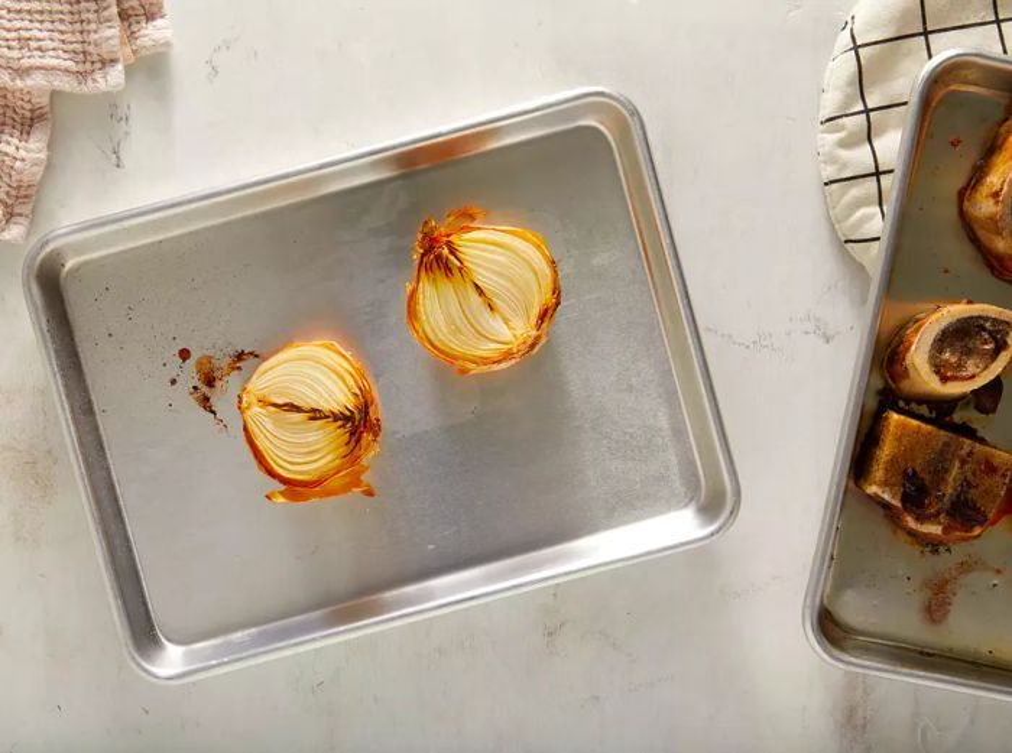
the metal baking sheet at (441, 437) distance to camera: 82.5 cm
the roasted onion half at (480, 292) ↔ the metal baking sheet at (441, 437) distance: 8.5 cm
the roasted onion half at (480, 292) depth estimate: 79.5 cm
point (321, 94) distance from viewpoint: 84.1 cm
point (486, 286) camera depth: 79.5 cm
camera depth of point (179, 125): 84.3 cm
point (179, 125) distance from point (321, 94): 8.0 cm
